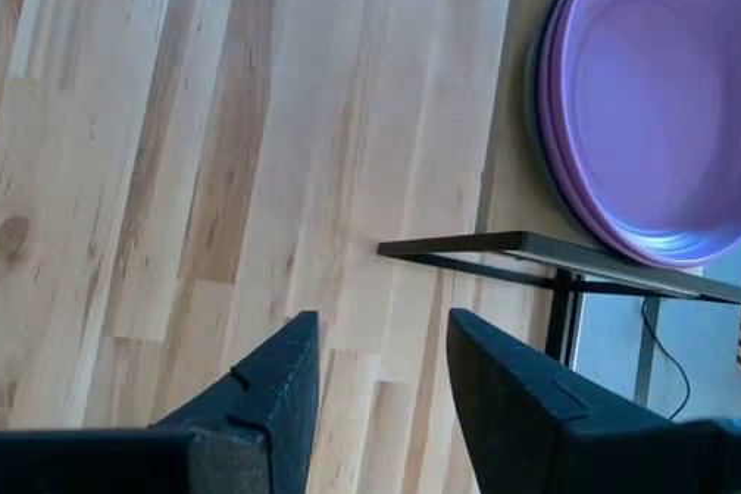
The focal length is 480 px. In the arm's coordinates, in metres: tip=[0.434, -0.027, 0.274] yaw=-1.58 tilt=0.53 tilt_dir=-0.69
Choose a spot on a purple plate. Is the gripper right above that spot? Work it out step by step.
Purple plate: pixel (668, 71)
Going straight down, the gripper lands at: (231, 287)
Offset right in the image ≈ 0.249 m
Offset up in the image ≈ 0.141 m
Image right, in the arm's axes = (cos(yaw), sin(yaw)) = (cos(-1.58), sin(-1.58)) = (-0.009, -1.000)
Image up, in the arm's axes = (-sin(yaw), cos(yaw)) = (1.000, -0.009)
Move = offset right * image right + offset up * image up = 0.249 * (-0.009, -1.000) + 0.141 * (1.000, -0.009) = (0.139, -0.250) m
New position = tip + move = (0.434, -0.027) + (0.139, -0.250) = (0.573, -0.277) m
Length of the move = sqrt(0.139^2 + (-0.250)^2) = 0.286 m
Lined up (within 0.02 m)? 0.286 >= 0.02, so no
